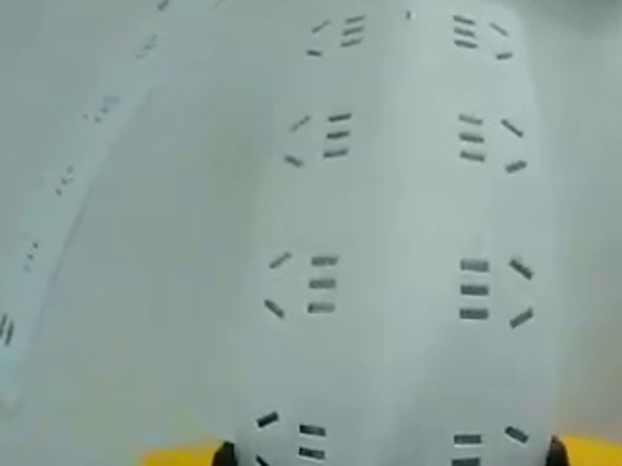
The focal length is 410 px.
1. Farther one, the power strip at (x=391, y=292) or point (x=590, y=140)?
point (x=590, y=140)
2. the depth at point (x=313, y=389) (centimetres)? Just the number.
9.7
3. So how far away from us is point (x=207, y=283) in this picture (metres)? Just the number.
0.152
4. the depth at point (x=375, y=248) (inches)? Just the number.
4.2
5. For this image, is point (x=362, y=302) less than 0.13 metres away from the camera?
yes
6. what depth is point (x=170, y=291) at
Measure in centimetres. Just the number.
15.5
